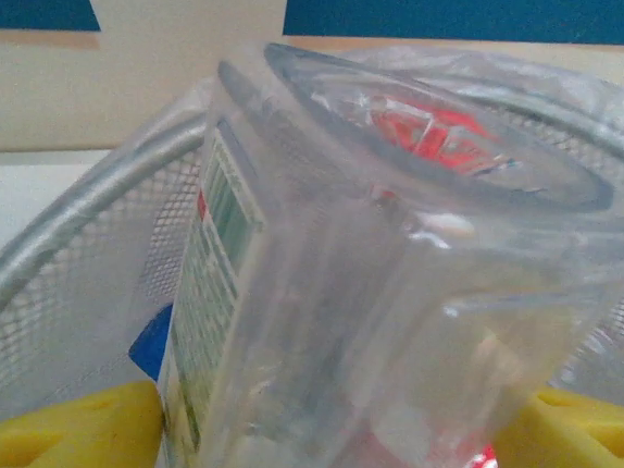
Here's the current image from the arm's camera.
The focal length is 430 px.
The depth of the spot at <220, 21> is 29.4 cm.
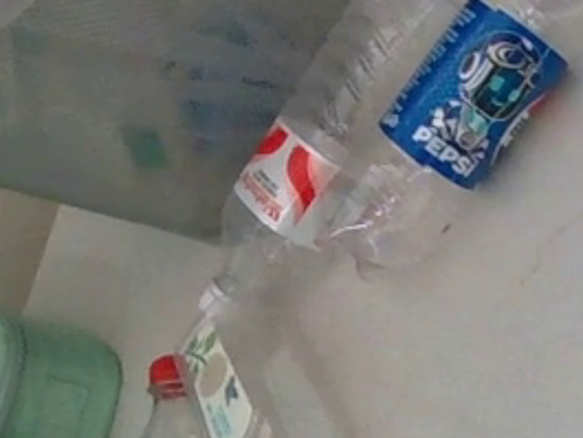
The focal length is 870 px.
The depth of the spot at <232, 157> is 53.4 cm.
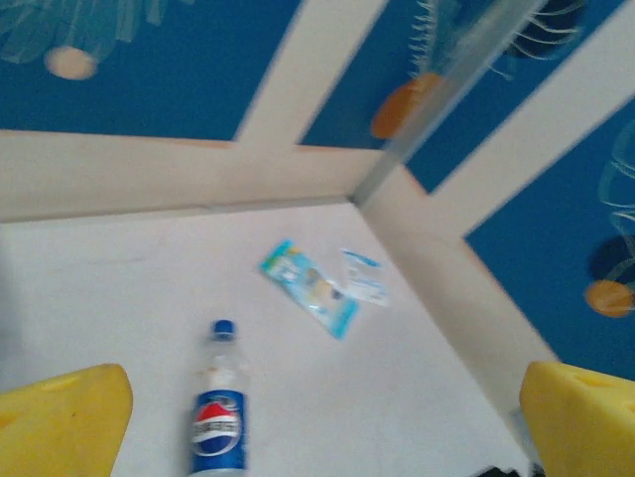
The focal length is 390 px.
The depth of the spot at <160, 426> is 41.5 cm.
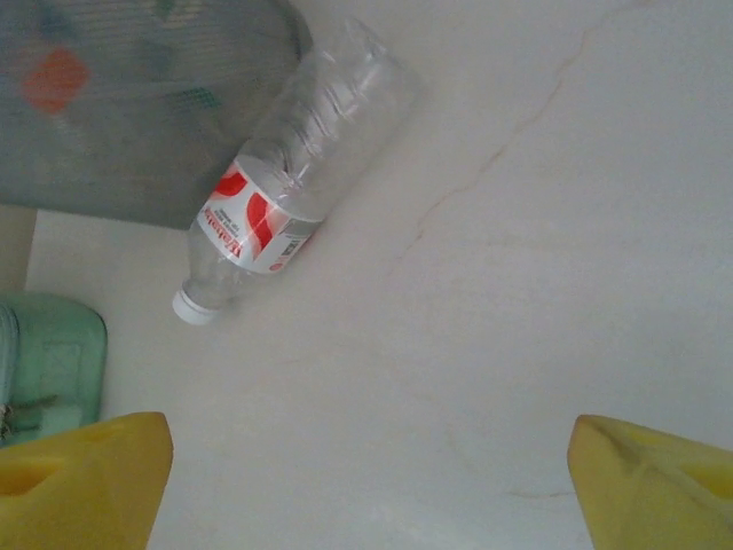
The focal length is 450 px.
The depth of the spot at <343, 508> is 28.1 cm.
